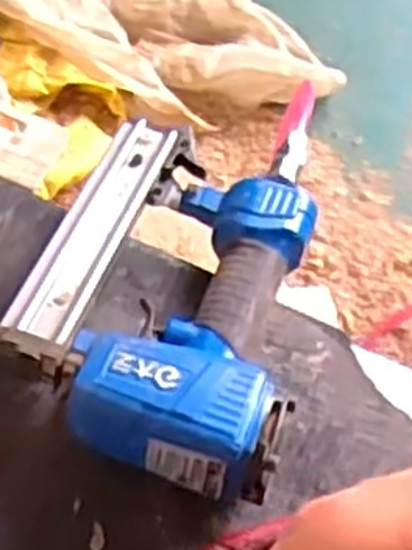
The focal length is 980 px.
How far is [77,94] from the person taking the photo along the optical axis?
154.2 cm

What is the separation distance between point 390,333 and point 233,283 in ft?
3.403

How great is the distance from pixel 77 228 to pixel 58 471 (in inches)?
6.19

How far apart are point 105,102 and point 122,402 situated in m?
1.141

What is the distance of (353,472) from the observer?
53.5 cm

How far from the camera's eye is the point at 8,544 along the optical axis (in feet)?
1.630

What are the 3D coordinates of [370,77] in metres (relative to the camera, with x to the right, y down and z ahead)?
(0.302, -0.366, 1.831)

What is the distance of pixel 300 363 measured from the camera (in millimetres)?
571

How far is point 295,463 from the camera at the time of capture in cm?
53.7

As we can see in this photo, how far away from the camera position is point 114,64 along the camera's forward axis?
1578 millimetres

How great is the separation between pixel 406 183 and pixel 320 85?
0.233m

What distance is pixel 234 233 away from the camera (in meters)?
0.576

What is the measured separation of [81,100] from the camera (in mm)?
1551

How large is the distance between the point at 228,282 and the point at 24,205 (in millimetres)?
140

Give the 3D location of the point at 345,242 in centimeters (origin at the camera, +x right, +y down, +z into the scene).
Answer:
(22.7, -5.4, 163.2)

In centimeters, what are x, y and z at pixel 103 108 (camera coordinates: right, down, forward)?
(-16.6, -27.0, 157.1)

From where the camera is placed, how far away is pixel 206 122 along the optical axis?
1.682m

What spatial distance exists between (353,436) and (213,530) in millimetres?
96
